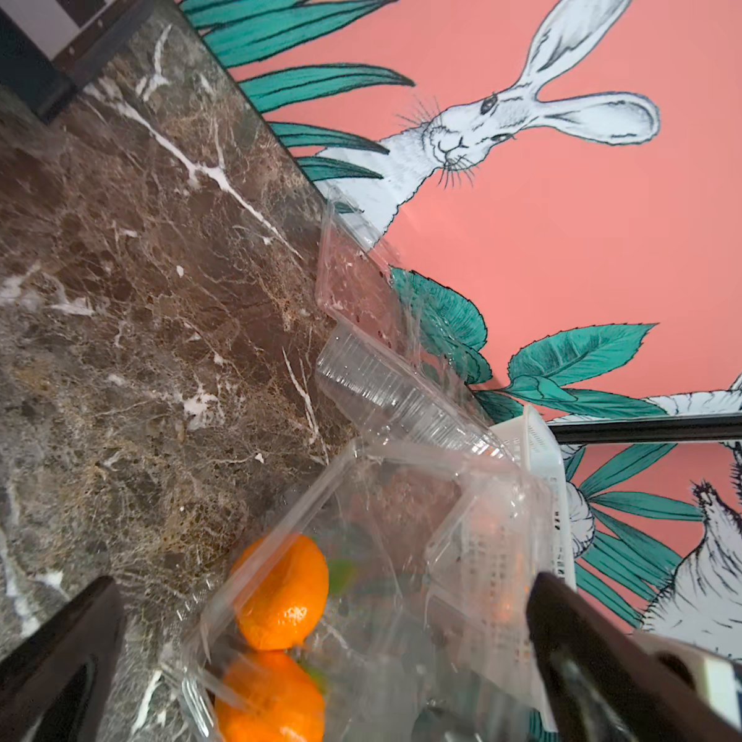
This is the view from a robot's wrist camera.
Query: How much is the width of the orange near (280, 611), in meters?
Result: 0.040 m
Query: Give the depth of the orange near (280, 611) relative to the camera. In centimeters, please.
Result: 23.4 cm
